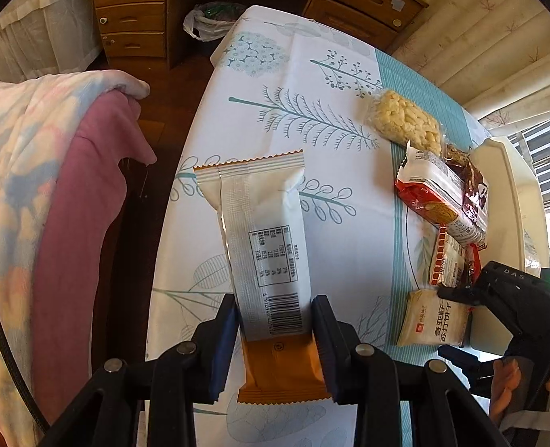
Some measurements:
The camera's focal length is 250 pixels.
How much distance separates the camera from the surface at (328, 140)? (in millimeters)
233
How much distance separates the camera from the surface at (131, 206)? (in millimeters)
750
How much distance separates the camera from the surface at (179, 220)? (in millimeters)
179
